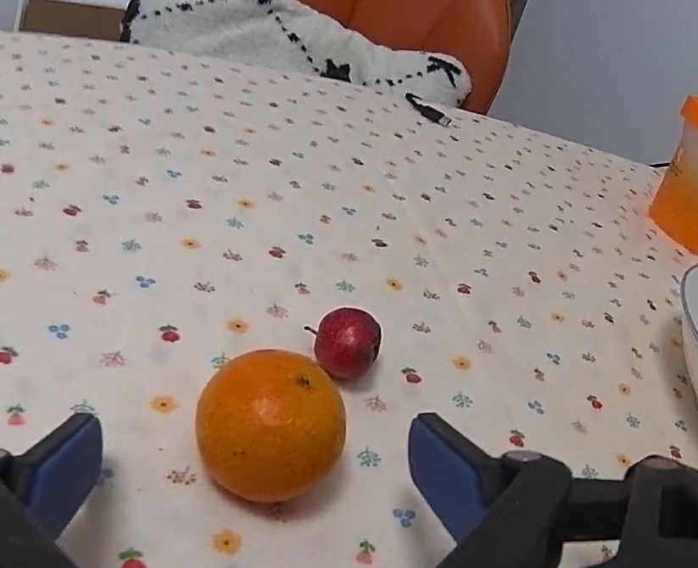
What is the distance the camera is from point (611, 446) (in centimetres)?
23.4

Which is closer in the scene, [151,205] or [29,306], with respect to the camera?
[29,306]

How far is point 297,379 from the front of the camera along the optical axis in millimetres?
159

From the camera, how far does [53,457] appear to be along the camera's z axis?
11.0 centimetres

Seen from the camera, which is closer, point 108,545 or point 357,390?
point 108,545

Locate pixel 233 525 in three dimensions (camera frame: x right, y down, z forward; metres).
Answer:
(-0.029, 0.065, 0.159)

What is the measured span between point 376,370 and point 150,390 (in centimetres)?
8.2

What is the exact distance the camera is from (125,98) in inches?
13.68

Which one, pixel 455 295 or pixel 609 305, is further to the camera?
pixel 609 305

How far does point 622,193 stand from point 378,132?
8.98 inches

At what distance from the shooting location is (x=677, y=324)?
0.340 m

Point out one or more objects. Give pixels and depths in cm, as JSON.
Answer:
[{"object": "orange", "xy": [270, 424], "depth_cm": 15.0}, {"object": "small red fruit", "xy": [349, 341], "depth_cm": 20.8}]

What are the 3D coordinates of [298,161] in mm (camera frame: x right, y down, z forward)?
(-27, -67, 344)

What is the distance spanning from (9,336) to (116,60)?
0.918 feet

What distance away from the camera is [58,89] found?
0.332 metres

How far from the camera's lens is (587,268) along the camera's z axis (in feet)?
1.163

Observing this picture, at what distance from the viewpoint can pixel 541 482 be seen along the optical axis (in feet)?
0.319

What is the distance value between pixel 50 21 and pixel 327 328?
4.875ft
